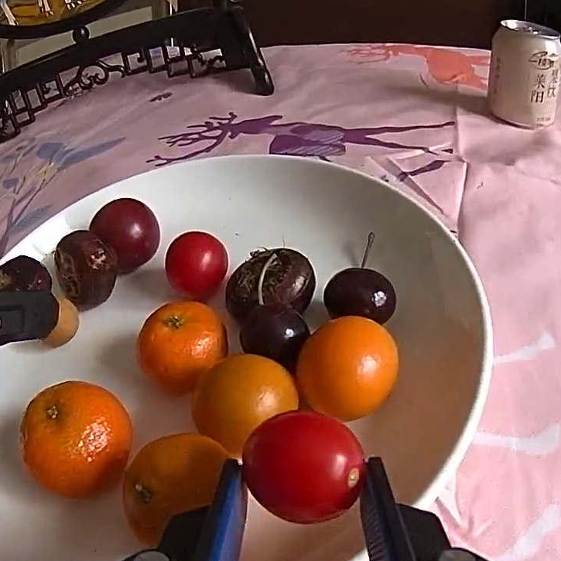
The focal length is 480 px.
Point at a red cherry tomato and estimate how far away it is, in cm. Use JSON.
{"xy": [304, 464], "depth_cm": 10.7}
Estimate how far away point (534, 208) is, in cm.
26.2
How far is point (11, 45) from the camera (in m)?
1.038
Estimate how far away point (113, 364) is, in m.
0.212
